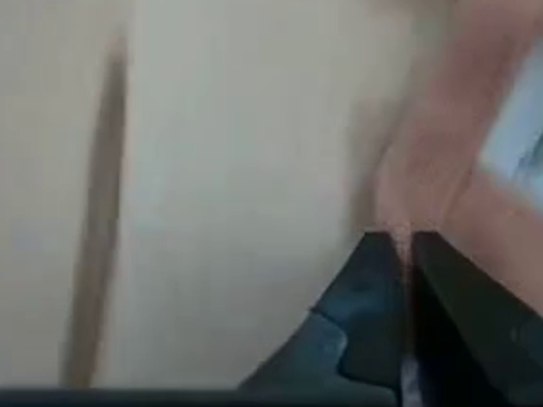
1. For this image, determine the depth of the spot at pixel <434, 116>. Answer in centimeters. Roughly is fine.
12 centimeters
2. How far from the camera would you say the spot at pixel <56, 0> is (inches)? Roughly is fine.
5 inches
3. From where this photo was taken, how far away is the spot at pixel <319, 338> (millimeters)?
69 millimeters
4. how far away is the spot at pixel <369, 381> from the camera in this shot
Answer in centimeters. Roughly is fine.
6 centimeters
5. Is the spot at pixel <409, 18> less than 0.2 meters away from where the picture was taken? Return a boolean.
True
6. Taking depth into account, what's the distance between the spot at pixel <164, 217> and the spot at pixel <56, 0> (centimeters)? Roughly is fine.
5 centimeters
